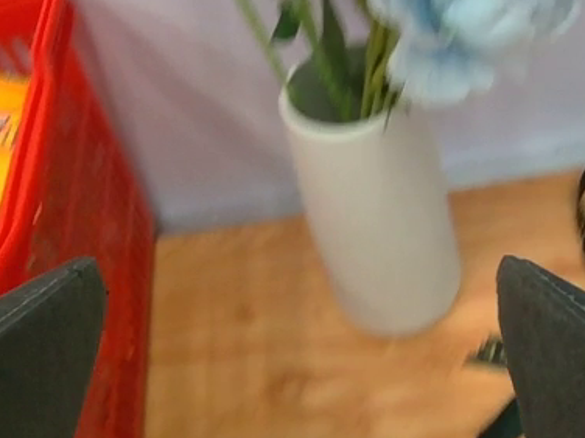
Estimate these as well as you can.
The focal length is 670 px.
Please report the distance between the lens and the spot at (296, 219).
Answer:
23 inches
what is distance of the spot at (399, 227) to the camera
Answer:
15 inches
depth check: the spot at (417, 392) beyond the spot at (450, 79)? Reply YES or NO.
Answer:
YES
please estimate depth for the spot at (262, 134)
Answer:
22 inches
